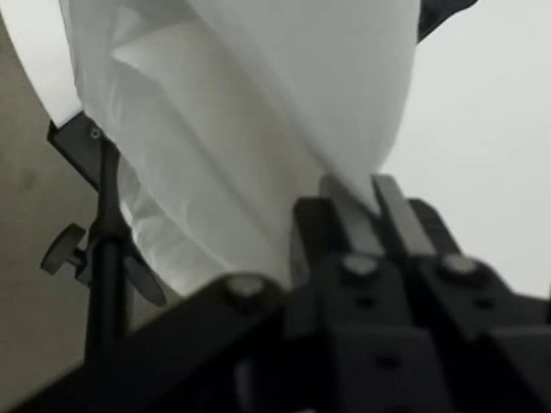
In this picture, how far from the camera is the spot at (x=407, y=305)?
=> 12.3 centimeters.
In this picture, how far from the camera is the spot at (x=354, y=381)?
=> 9.8 centimeters.
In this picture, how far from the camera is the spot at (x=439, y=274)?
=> 13.2 centimeters.
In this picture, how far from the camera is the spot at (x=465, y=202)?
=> 78.1 centimeters.
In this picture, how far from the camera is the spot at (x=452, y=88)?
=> 71.8 centimeters.
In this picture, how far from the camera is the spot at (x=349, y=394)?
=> 9.6 centimeters.
